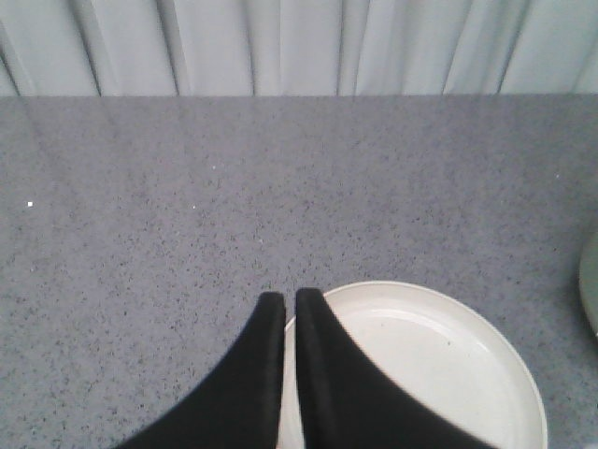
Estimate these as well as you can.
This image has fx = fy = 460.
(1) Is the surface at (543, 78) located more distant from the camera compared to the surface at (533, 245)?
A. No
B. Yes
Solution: B
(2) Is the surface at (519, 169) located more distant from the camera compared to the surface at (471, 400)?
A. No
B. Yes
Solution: B
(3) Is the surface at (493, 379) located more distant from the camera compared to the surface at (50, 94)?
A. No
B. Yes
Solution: A
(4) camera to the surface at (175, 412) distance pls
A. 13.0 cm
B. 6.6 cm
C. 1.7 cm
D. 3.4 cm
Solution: B
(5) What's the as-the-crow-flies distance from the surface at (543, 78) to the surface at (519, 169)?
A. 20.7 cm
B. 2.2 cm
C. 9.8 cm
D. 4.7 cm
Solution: A
